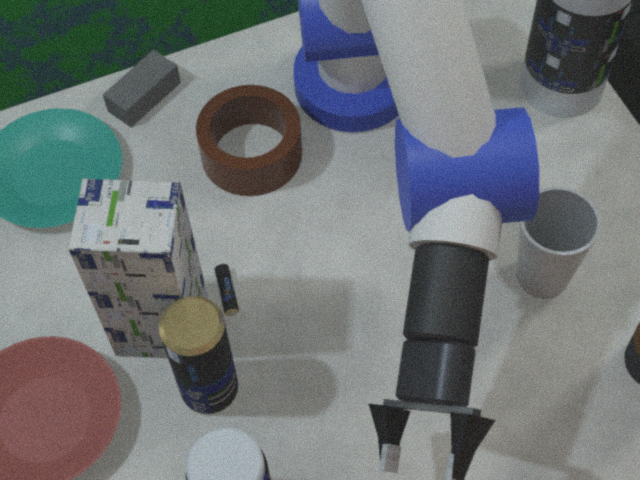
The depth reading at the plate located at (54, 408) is 98 centimetres.
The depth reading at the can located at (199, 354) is 87 centimetres.
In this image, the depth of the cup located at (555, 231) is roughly 102 centimetres.
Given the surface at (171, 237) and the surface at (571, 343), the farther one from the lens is the surface at (571, 343).
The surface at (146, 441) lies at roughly 96 centimetres from the camera.
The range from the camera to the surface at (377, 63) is 109 centimetres.
